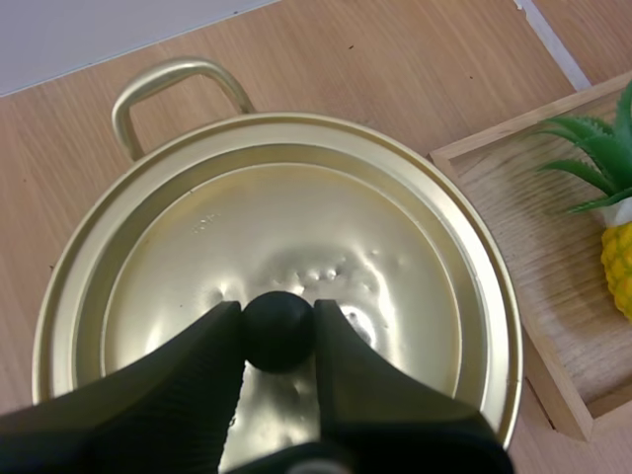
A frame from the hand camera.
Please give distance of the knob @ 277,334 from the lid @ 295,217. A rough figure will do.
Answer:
Around 5 centimetres.
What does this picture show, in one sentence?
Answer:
A dark gripper holds a black knob over a dented, gold-coloured metal lid on a pot with a loop handle, beside a wooden tray holding a yellow artificial pineapple with green leaves.
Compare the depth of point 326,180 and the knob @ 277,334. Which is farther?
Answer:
Point 326,180, by depth.
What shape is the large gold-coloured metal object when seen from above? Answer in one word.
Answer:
Round
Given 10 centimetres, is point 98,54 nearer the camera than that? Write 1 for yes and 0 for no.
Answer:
0
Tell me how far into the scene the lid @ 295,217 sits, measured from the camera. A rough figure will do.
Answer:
I'd say 15 centimetres.
